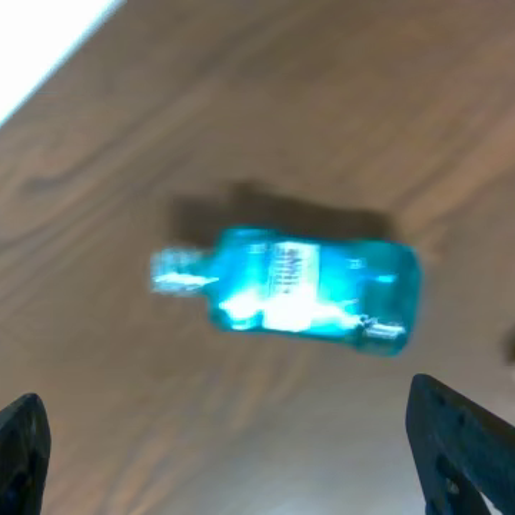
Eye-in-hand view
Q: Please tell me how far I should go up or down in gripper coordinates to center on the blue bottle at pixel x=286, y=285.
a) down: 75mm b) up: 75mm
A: a)
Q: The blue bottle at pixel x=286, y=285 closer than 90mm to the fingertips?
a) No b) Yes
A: a)
